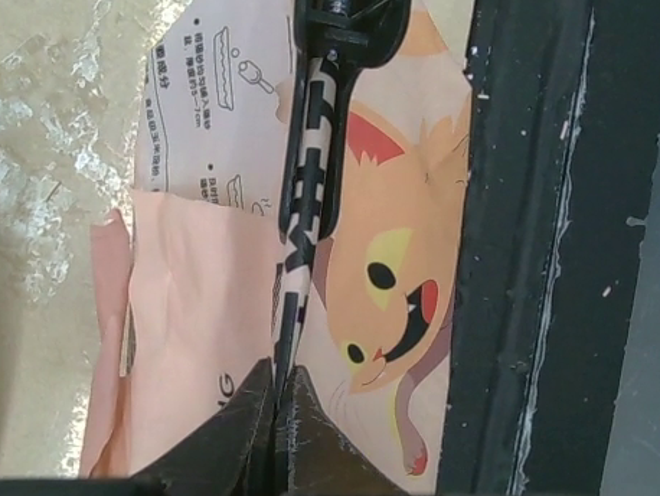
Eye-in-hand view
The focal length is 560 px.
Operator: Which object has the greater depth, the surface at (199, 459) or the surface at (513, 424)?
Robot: the surface at (513, 424)
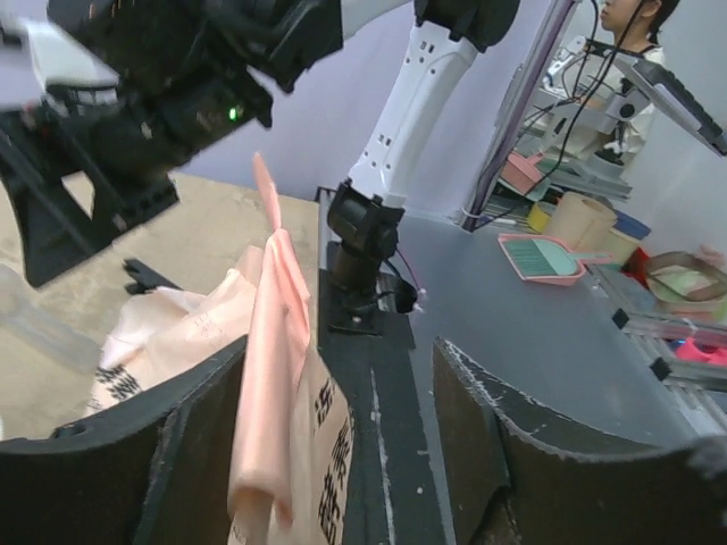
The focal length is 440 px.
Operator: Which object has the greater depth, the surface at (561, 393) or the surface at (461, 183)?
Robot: the surface at (461, 183)
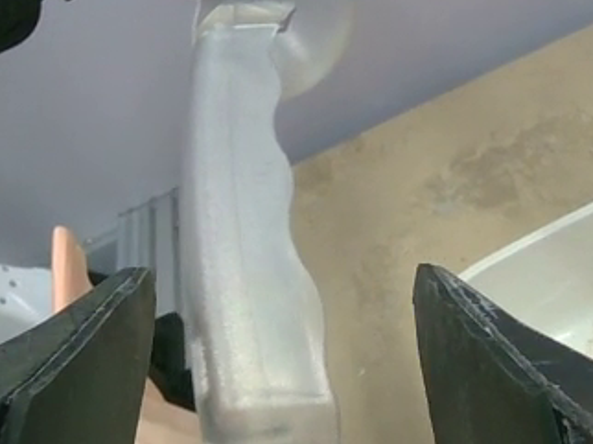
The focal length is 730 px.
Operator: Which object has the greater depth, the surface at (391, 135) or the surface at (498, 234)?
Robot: the surface at (391, 135)
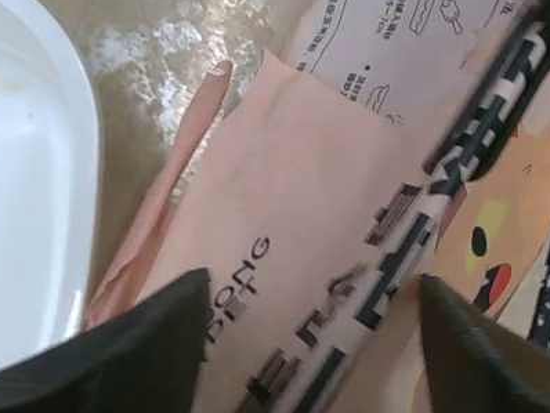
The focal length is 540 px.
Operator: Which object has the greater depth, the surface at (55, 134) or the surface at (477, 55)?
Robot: the surface at (55, 134)
